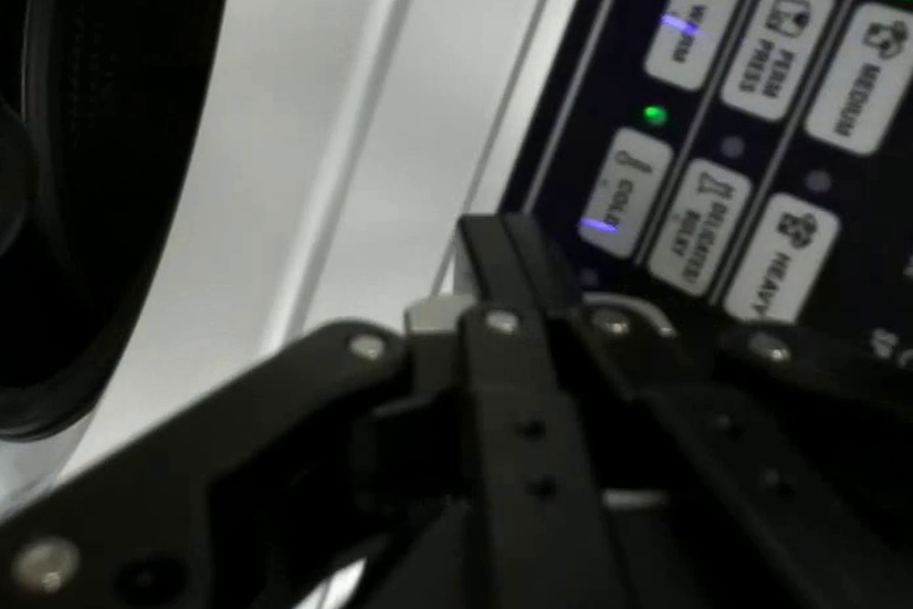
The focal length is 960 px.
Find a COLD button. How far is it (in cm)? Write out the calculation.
Location: (626, 192)
Edges: (601, 247), (647, 137)
Apparent size = sqrt((647 - 601)^2 + (247 - 137)^2) = 119 px
Actual size: about 2.3 cm
Distance from the camera = focal length * actual size / apparent size = 960 * 2.3 / 119 = 18.6 cm
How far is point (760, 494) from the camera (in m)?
0.088
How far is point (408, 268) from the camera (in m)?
0.221
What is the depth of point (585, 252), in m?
0.191
